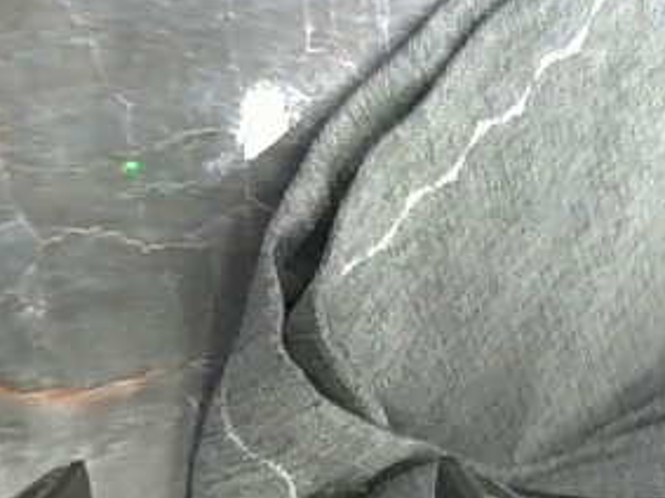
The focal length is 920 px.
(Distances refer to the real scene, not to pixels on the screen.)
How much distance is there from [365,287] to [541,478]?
9.8cm

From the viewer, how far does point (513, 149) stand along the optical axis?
21.8cm

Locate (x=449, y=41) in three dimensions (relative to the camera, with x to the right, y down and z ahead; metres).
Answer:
(0.024, -0.042, 0.197)

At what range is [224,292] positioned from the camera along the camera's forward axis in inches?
6.91

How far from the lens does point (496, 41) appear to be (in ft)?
0.671

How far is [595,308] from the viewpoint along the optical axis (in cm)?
25.6

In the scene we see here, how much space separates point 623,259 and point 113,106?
0.521 feet

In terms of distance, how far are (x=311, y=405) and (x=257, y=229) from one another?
0.035 m

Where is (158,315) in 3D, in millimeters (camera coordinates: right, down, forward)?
(-32, 12, 167)

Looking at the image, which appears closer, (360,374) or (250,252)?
(250,252)

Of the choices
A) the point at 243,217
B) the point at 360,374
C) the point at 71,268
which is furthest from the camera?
the point at 360,374

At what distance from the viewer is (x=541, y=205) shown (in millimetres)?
230

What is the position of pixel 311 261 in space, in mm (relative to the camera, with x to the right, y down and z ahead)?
(-4, 3, 187)

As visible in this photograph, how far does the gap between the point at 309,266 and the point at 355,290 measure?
16mm

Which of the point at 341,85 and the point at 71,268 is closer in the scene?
the point at 71,268

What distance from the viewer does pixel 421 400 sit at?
0.221m

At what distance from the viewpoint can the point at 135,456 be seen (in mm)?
171

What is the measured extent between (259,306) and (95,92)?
0.166 feet

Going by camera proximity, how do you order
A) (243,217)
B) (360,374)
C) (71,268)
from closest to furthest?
(71,268) → (243,217) → (360,374)

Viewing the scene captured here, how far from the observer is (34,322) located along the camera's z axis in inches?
5.96

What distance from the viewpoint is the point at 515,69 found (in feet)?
0.692

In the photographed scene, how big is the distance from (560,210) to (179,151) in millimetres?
111

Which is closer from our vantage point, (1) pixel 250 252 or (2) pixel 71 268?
(2) pixel 71 268
